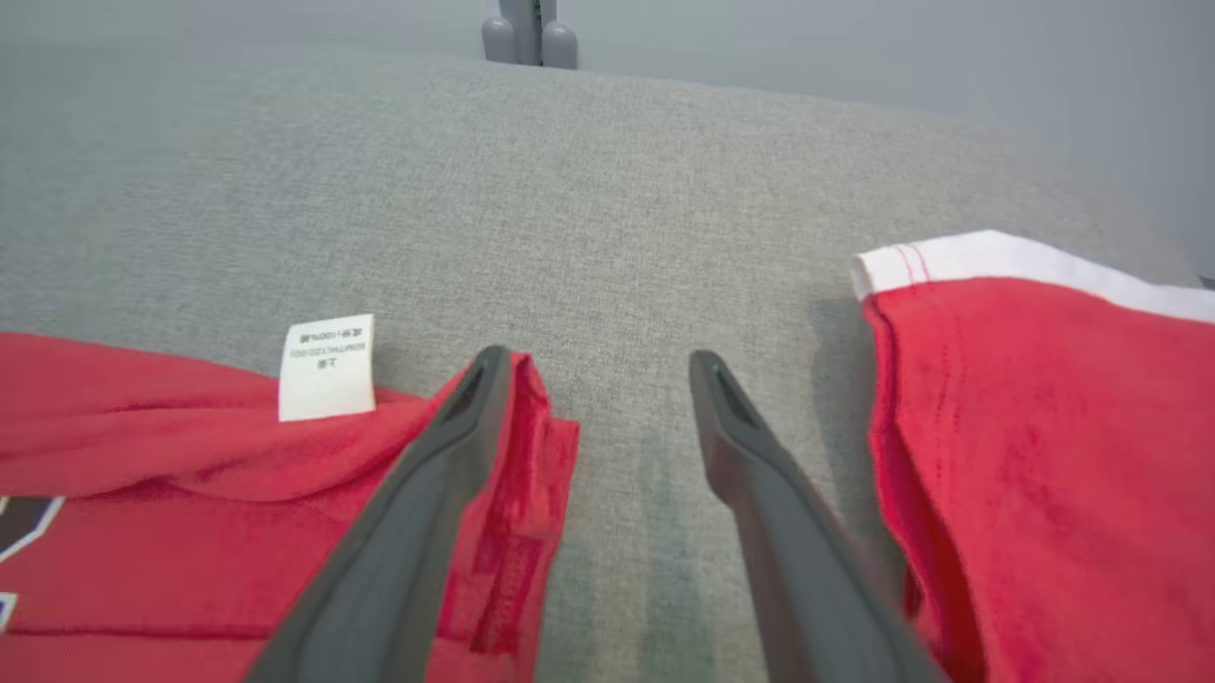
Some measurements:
<question>Which direction, right or left, would a camera pan that heads toward the red garment at x=216, y=491?</question>
<answer>left</answer>
<question>Dragging the red garment at x=216, y=491 to the right in the image: away from the centre or toward the centre?</question>
<answer>toward the centre</answer>
